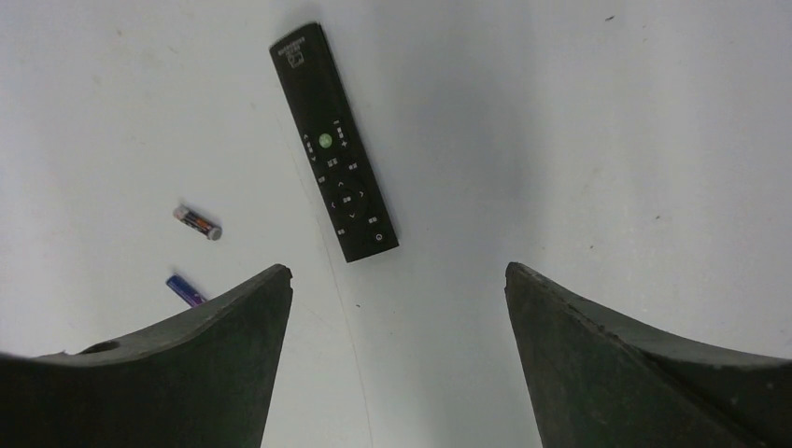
**Along the gripper's pointing direction, how far is the fingertip plane from the dark battery near 198,223? Answer in a sentence.**
It's 12 centimetres.

**In this wrist-cam shot, is the small pale logo near 297,53 on the left or the right side of the fingers? Answer in a sentence.**
It's left for the small pale logo near 297,53.

**which way to nudge the arm for the remote control near 334,142, left or right
Tell me briefly.**
Left, I think.

**Say the depth of the remote control near 334,142. Tell me briefly.**
26 centimetres or so.

**How far is it, along the gripper's heading, from the fingertips to the small pale logo near 297,53? Answer in a sentence.**
I'd say 17 centimetres.

**Is the gripper currently to the right of the dark battery near 198,223, so that it must move left? (Y/N)**
Y

